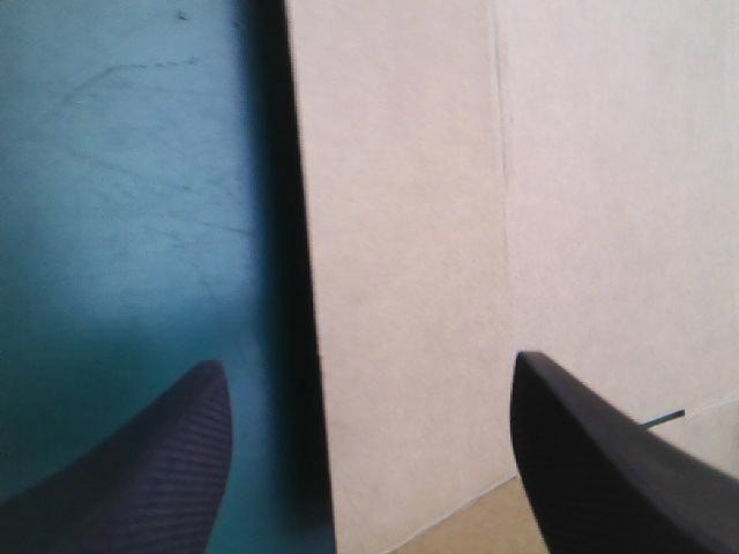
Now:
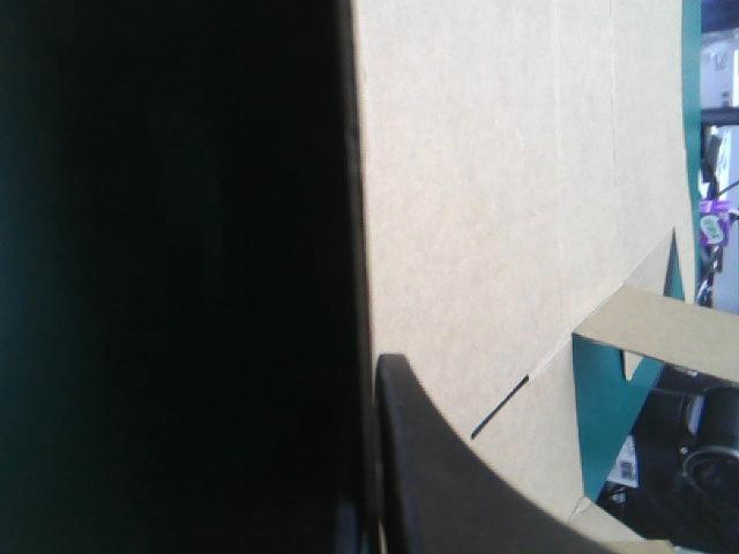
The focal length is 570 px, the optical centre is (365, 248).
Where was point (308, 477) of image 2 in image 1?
on the gripper
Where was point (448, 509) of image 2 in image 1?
on the gripper
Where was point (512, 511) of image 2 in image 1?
on the gripper
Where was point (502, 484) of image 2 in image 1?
on the gripper
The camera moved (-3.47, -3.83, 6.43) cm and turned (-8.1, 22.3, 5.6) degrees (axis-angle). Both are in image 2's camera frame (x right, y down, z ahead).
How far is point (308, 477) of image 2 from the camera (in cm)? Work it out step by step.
In image 1: it moves with the camera, so can't triangulate
Depth ~ 7.5 cm
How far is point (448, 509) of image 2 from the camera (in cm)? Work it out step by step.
In image 1: it moves with the camera, so can't triangulate
Depth ~ 6.6 cm
